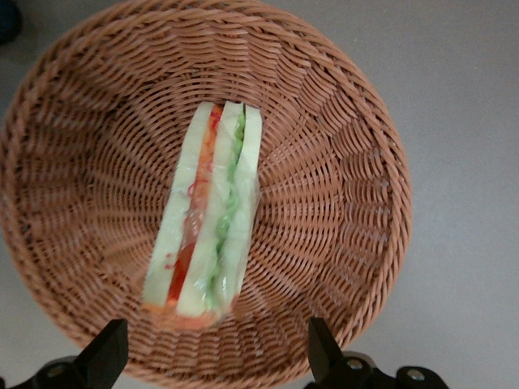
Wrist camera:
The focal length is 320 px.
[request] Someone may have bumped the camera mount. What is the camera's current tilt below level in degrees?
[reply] 76
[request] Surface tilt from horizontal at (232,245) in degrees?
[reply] 53
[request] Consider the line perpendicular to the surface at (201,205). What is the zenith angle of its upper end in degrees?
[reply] 50
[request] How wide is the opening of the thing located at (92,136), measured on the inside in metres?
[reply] 0.27
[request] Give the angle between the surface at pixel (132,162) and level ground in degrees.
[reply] 4
